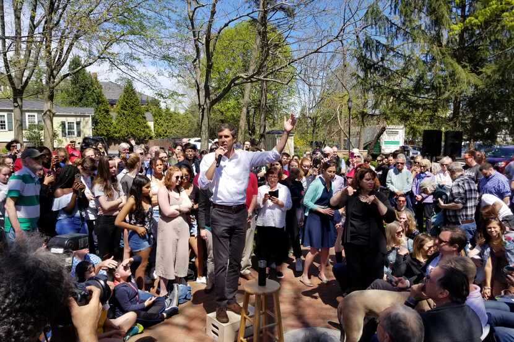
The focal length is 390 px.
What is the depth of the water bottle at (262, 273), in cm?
336.5
